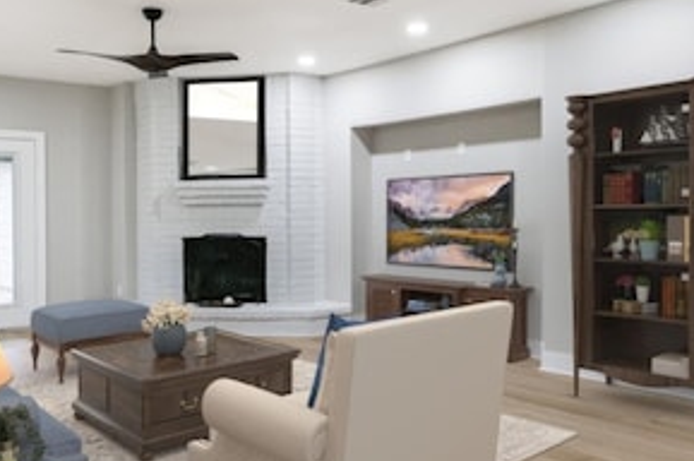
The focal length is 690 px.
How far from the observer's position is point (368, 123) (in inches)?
271

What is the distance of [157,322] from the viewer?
3.94m

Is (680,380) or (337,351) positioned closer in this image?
(337,351)

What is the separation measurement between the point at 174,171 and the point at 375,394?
19.1 feet

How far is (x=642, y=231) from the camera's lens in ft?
15.1

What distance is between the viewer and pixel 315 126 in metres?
7.26

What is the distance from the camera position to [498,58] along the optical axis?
569 cm

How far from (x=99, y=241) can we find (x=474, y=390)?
6755mm

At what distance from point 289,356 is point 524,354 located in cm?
252

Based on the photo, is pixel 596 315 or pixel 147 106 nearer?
pixel 596 315

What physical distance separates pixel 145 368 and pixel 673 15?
13.1ft

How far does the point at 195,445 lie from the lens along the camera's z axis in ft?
8.44

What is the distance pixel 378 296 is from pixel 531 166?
190cm

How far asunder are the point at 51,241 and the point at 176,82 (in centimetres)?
235

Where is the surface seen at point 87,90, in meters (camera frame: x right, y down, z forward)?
(-3.06, -1.67, 7.98)

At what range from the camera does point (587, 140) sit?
15.3 feet

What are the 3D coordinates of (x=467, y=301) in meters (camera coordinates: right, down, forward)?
(1.01, 0.58, 5.85)

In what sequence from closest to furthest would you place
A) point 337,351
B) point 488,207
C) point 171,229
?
point 337,351 → point 488,207 → point 171,229

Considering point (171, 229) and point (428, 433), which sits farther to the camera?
point (171, 229)

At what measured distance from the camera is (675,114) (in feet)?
14.9

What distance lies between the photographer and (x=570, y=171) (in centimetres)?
481

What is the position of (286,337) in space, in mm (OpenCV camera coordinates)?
(-611, 1069, 7014)

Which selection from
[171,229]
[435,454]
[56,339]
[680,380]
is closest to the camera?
[435,454]
